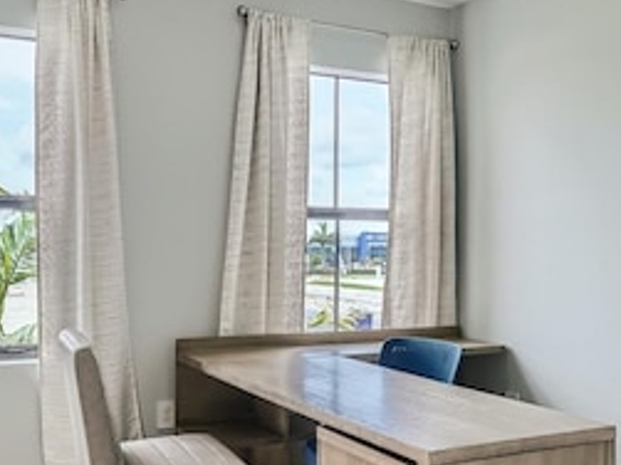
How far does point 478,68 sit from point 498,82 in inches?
7.2

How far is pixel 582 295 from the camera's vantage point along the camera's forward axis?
141 inches

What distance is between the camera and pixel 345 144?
4072 millimetres

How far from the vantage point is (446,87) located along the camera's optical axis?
4.22m

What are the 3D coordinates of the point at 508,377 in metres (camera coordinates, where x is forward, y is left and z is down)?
(3.94, -1.02, 0.77)

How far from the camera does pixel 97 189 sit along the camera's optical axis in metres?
3.15

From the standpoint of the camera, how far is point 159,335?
3.36 m

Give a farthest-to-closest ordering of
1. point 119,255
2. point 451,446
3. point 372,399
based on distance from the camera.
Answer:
1. point 119,255
2. point 372,399
3. point 451,446

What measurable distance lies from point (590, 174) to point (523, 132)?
48 centimetres

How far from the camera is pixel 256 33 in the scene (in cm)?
360

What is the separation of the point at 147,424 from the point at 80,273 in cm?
80

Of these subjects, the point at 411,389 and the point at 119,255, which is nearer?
the point at 411,389

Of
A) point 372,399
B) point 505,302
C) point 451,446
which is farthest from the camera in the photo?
point 505,302

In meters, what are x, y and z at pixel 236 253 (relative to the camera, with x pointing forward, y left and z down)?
(3.50, 0.38, 0.11)

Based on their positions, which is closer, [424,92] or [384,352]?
[384,352]

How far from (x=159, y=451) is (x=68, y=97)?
159 cm

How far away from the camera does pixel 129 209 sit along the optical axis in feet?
10.8

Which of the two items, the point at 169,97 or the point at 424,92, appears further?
the point at 424,92

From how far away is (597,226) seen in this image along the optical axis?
3.50 m

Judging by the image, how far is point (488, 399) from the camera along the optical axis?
2.34 m

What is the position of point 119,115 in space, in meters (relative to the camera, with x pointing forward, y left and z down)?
(3.29, 0.89, -0.54)

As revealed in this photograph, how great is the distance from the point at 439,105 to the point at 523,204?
73cm

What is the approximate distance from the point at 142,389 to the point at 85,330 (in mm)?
428
